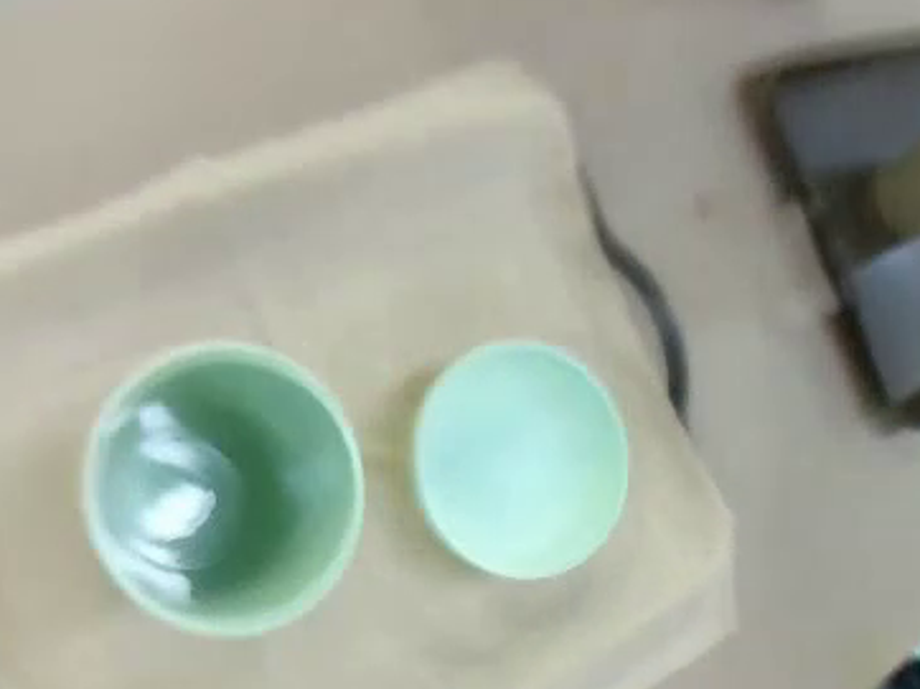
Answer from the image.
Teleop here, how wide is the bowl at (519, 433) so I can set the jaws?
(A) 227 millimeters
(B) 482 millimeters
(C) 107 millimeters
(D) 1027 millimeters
C

